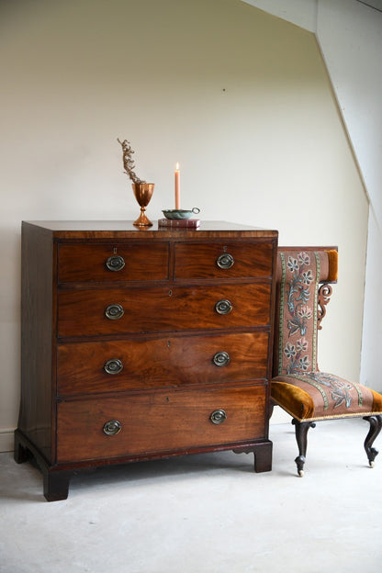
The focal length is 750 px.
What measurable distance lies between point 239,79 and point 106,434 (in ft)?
6.39

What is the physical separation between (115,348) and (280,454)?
1119 millimetres

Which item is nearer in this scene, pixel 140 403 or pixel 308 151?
pixel 140 403

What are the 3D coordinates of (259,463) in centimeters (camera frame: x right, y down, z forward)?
(32, 82, 346)

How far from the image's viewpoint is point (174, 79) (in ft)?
12.3

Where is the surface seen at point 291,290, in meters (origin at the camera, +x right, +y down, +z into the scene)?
(0.50, 0.02, 3.72)

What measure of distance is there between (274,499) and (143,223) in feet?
4.33

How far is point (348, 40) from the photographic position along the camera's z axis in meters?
4.05

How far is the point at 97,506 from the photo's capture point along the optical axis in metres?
3.06

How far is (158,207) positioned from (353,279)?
4.15ft

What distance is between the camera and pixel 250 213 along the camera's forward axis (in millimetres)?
4016

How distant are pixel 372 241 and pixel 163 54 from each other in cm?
160

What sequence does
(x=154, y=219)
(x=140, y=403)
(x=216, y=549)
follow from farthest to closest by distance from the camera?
(x=154, y=219), (x=140, y=403), (x=216, y=549)

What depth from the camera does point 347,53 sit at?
406 centimetres

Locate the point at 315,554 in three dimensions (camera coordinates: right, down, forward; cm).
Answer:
(45, 97, 271)

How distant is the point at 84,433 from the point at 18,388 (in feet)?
2.25

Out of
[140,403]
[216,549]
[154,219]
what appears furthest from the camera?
[154,219]

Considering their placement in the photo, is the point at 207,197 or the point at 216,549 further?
the point at 207,197

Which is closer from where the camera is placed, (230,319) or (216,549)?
(216,549)

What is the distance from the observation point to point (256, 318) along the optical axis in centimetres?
336

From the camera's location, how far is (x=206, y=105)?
384 cm

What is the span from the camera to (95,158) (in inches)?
144

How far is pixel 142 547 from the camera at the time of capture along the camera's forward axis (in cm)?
272
